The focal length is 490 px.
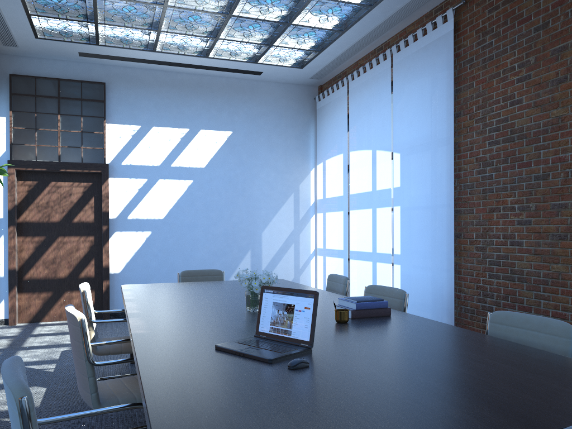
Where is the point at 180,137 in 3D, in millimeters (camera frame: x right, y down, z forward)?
(-1740, -1605, 8180)

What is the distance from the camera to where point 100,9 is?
19.3 feet

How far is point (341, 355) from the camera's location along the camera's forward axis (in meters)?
2.24

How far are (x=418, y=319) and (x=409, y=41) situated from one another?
422 centimetres

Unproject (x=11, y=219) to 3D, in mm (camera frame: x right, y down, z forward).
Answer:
(-4034, -221, 7273)

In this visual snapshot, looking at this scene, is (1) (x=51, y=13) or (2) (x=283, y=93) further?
(2) (x=283, y=93)

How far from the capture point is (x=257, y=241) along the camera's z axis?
8.63 m

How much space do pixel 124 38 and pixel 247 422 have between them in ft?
21.5

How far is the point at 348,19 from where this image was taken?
6.18m

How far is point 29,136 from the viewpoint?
24.2 feet

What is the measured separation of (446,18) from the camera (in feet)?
18.5

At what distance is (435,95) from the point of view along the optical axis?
5641 mm

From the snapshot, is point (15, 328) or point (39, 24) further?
point (15, 328)

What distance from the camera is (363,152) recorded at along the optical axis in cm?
726

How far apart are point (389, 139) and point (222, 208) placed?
316 centimetres

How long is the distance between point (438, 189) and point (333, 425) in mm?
4593

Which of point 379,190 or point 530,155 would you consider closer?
point 530,155

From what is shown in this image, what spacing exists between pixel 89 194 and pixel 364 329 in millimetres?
6193

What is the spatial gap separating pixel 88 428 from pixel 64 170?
5069mm

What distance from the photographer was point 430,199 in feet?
18.9

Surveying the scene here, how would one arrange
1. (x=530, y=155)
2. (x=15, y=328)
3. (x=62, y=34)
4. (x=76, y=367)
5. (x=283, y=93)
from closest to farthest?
(x=76, y=367)
(x=530, y=155)
(x=62, y=34)
(x=15, y=328)
(x=283, y=93)

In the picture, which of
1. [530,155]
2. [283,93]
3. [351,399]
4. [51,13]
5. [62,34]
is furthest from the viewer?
[283,93]

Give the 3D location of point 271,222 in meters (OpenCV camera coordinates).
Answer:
(-0.26, -0.22, 8.71)
